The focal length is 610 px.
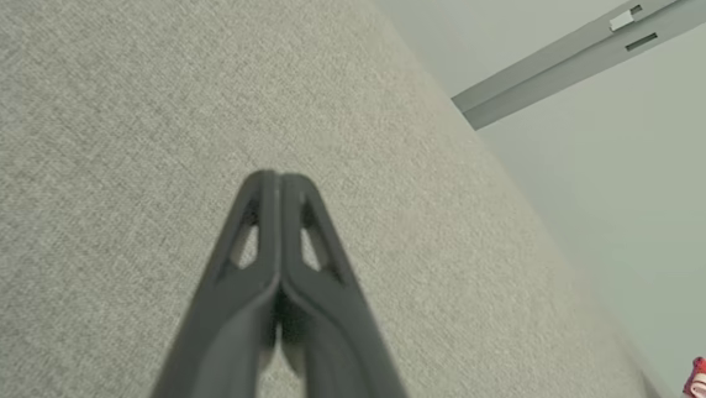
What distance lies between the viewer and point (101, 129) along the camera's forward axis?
0.593 ft

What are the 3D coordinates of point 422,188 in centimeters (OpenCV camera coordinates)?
(3.7, -0.7, 34.2)

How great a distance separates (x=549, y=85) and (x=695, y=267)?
38.0cm

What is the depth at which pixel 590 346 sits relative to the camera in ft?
1.506

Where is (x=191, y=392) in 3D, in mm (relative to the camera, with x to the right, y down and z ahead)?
(-17, 20, 62)

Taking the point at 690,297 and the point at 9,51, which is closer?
the point at 9,51

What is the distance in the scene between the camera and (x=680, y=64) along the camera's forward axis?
2.481ft

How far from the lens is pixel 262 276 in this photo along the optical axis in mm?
77

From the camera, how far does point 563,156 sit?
85.5 cm

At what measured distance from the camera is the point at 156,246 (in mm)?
183

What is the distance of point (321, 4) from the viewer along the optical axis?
1.121ft

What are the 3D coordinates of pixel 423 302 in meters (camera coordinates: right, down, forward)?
(0.032, 0.048, 0.295)

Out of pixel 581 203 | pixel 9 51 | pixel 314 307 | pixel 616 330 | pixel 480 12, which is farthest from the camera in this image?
pixel 581 203

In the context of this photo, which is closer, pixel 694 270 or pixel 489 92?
pixel 489 92

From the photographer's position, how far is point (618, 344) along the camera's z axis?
1.752 ft

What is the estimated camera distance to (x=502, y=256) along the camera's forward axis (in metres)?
0.395

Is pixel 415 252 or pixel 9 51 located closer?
pixel 9 51

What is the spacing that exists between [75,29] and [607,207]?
2.761 feet

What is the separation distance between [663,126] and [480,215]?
20.82 inches

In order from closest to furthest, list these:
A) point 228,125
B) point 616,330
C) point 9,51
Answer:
1. point 9,51
2. point 228,125
3. point 616,330

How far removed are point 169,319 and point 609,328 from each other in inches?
17.64

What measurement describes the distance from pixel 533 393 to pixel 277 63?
22.6 cm

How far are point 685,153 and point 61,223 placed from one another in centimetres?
84.2
